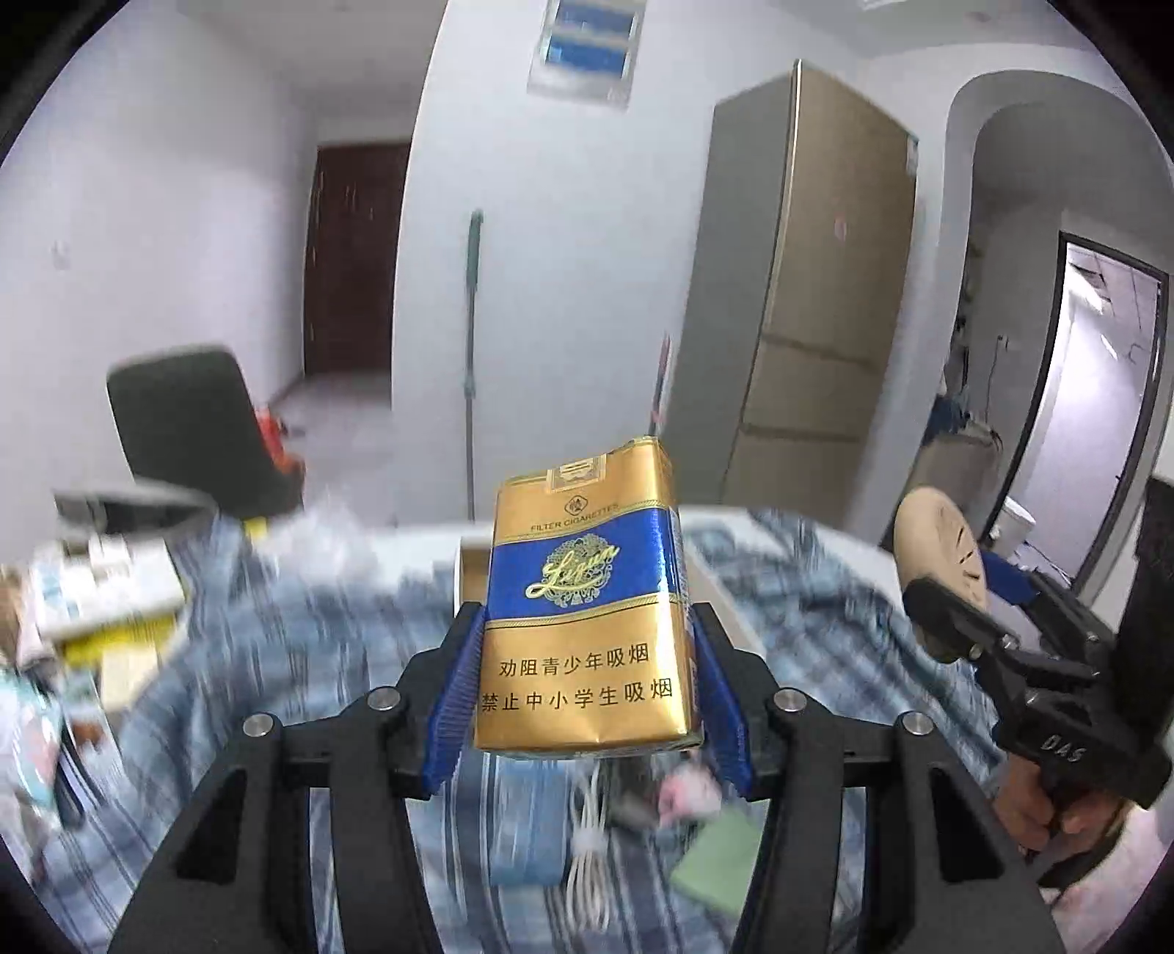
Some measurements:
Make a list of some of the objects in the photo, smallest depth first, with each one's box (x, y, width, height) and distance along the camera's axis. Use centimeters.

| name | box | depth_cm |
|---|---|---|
| pink object | [657, 761, 65, 66] | 23.7 |
| clear plastic bag | [253, 501, 126, 84] | 36.9 |
| beige refrigerator | [662, 61, 255, 465] | 97.3 |
| brown door | [304, 144, 105, 232] | 280.9 |

